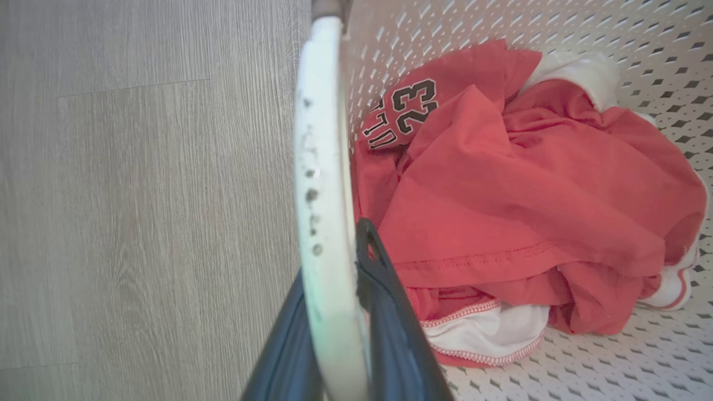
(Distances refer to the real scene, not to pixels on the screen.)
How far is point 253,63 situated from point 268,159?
127mm

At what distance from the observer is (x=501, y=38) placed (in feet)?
0.601

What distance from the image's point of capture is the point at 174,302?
306 millimetres

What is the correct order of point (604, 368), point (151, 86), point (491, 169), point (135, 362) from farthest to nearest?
point (151, 86) > point (135, 362) > point (604, 368) > point (491, 169)

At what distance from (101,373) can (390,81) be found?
0.443 m

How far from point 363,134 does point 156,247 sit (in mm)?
284

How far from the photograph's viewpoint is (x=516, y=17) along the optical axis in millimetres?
175

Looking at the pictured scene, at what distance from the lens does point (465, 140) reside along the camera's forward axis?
13.5 centimetres

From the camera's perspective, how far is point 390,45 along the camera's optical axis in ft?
0.527

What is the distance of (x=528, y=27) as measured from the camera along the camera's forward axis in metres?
0.181

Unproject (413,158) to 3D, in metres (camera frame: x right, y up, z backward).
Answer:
(0.037, 0.021, -0.175)

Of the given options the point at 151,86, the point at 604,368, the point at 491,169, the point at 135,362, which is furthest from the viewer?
the point at 151,86

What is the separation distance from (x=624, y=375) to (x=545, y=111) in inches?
6.79

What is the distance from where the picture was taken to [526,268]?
151mm

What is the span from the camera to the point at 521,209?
14.5 centimetres

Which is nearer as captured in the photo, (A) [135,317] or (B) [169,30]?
(A) [135,317]

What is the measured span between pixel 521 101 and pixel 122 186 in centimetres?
41.5

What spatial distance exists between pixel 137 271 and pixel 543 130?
1.377 feet

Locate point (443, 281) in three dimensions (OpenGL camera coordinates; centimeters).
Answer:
(5.0, -5.2, -15.4)

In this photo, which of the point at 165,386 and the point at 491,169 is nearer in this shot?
the point at 491,169

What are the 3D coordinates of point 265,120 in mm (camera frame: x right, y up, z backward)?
(-112, 89, -339)

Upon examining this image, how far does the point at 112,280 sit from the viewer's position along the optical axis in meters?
0.303

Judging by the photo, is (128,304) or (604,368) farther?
(128,304)
